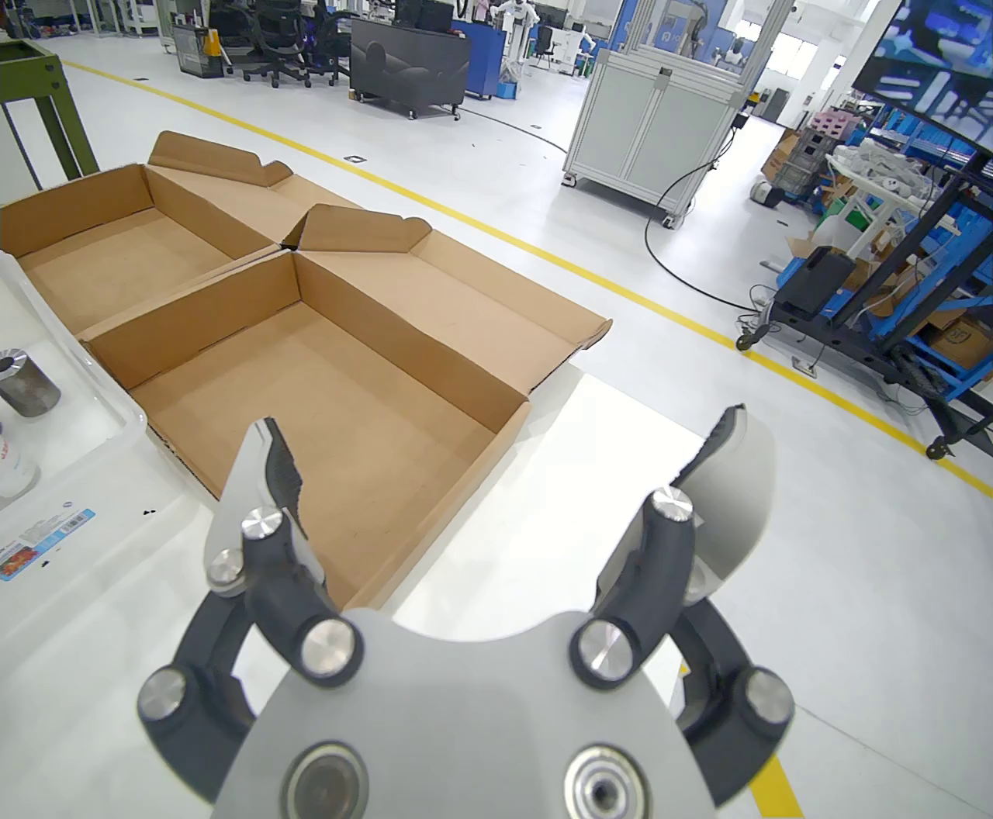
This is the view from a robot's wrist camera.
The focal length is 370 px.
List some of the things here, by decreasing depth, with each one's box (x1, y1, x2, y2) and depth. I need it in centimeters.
black office chair: [535, 25, 555, 71]; 622.8 cm
blue cabinet: [452, 20, 506, 97]; 368.1 cm
black office chair: [305, 0, 359, 86]; 331.9 cm
black office chair: [243, 0, 311, 88]; 301.0 cm
black rolling stand: [350, 19, 471, 119]; 295.2 cm
open cardboard box: [0, 132, 354, 334]; 45.6 cm
open cardboard box: [85, 206, 610, 606]; 41.7 cm

